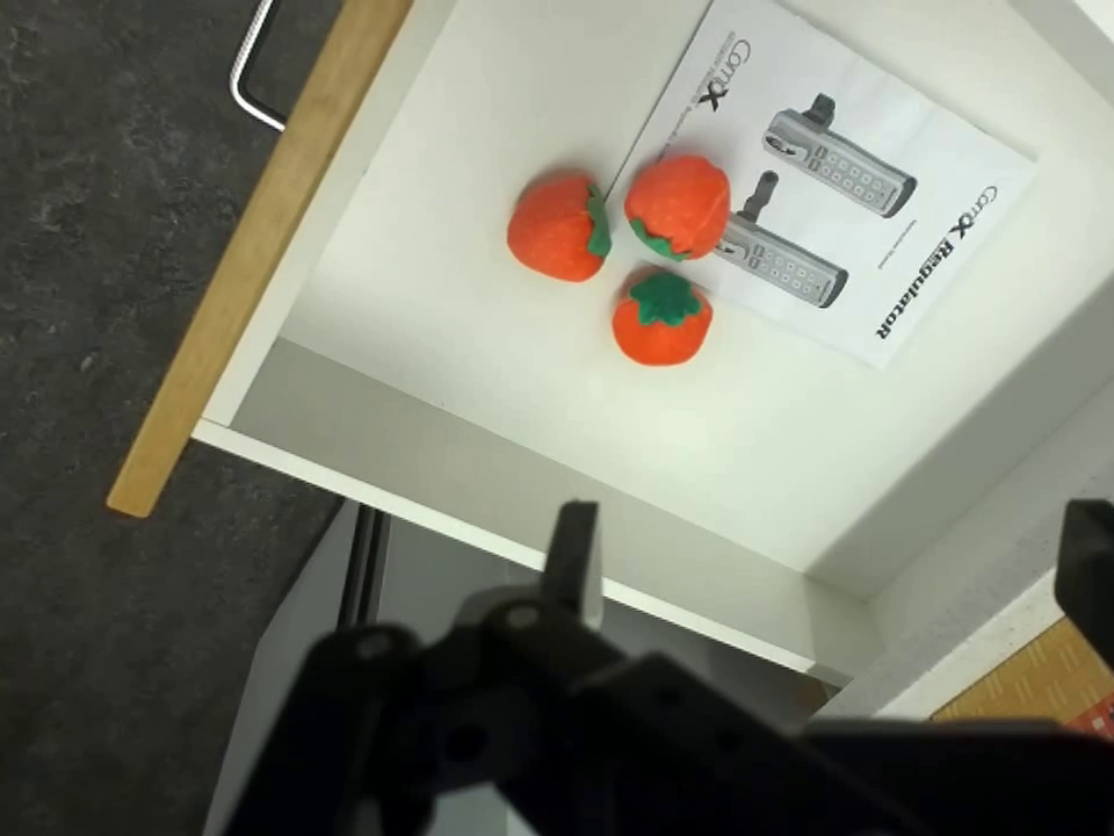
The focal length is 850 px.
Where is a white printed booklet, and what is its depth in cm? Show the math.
Pixel: (914, 222)
Endpoints: (745, 306), (883, 70)
Size in pixels = sqrt((883 - 745)**2 + (306 - 70)**2) = 273 px
Physical size ~ 14.6 cm
Distance from the camera = focal length * physical size / size in pixels = 850 * 14.6 / 273 = 45.5 cm
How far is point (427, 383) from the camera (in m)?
0.51
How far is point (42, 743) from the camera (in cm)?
169.5
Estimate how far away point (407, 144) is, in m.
0.43
